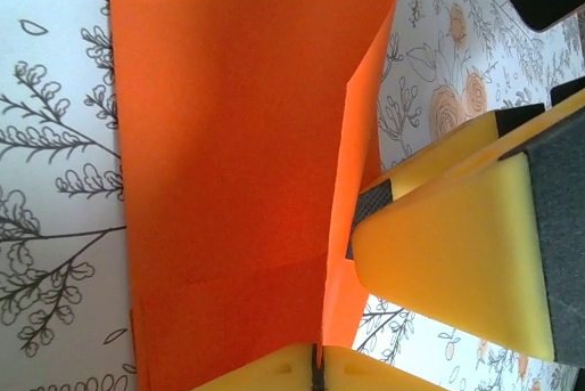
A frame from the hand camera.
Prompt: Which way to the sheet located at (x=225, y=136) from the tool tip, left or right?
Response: Left.

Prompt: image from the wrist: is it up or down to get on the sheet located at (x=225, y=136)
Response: Up.

